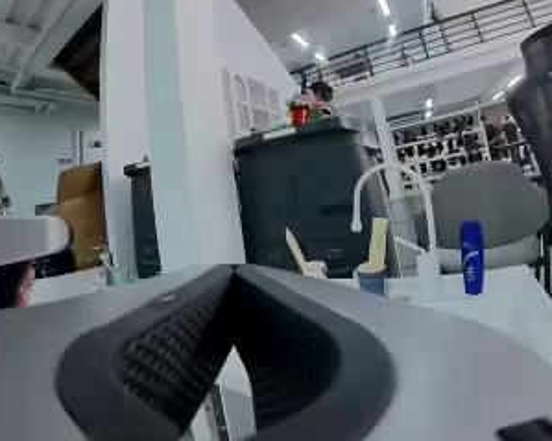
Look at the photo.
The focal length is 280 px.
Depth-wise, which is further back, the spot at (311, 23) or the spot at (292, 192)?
spot at (311, 23)
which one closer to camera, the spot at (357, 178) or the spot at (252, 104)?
spot at (357, 178)
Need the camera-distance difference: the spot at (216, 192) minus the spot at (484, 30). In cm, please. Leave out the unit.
-304.0
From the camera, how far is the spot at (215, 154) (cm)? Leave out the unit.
97.6
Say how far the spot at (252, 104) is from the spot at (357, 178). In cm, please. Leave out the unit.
180.2
